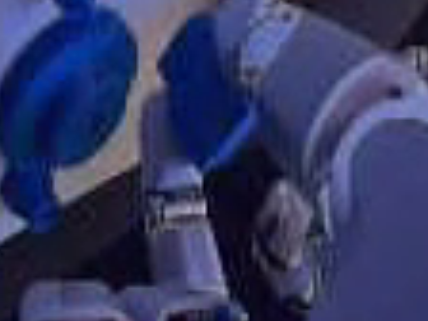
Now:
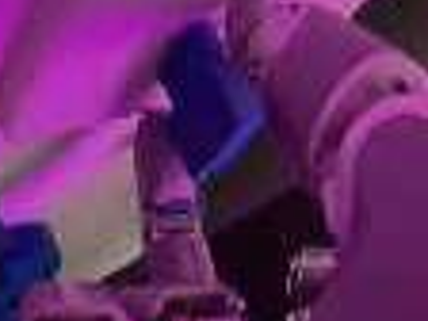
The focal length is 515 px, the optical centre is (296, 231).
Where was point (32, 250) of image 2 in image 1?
[111, 21]
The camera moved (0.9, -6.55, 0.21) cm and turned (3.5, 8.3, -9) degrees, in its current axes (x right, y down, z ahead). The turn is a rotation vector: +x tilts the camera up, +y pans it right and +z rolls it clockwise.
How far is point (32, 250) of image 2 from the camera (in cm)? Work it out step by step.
Match in image 1: (111, 21)
Lens distortion: too large to triangulate
Estimated depth ≈ 15.9 cm
